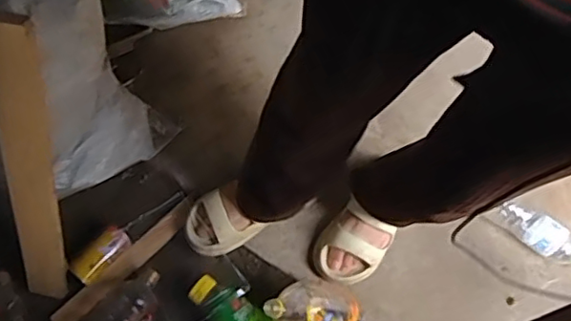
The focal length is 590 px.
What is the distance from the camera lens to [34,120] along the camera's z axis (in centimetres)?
78.9

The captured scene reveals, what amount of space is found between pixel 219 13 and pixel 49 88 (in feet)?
1.673

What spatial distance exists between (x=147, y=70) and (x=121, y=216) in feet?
1.016

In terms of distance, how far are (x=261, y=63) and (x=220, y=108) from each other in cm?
13.1

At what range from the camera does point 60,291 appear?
1.034 meters

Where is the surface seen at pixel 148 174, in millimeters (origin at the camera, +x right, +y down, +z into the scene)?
(-264, 26, 1125)

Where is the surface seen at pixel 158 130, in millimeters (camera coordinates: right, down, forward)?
(-254, -60, 1167)

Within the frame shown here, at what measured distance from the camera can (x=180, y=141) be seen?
1161 mm

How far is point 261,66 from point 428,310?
0.576 meters

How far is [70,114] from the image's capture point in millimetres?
863

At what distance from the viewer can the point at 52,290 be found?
1026 millimetres

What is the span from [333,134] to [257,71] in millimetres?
499

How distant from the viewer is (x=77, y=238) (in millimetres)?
1058

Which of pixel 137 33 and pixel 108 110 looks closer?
pixel 108 110

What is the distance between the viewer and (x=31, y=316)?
3.208ft

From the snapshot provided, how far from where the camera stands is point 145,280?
1.036 meters

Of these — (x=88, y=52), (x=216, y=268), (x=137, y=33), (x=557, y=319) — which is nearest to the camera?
(x=557, y=319)

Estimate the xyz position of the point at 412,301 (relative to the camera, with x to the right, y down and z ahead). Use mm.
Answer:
(231, 260, 1118)

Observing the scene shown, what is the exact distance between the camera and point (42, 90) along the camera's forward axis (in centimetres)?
77.6

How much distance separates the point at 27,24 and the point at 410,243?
2.479ft

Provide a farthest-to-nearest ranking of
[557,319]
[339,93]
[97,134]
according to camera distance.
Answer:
1. [97,134]
2. [339,93]
3. [557,319]

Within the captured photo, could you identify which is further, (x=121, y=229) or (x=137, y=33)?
(x=137, y=33)

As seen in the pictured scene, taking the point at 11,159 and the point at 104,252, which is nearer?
the point at 11,159
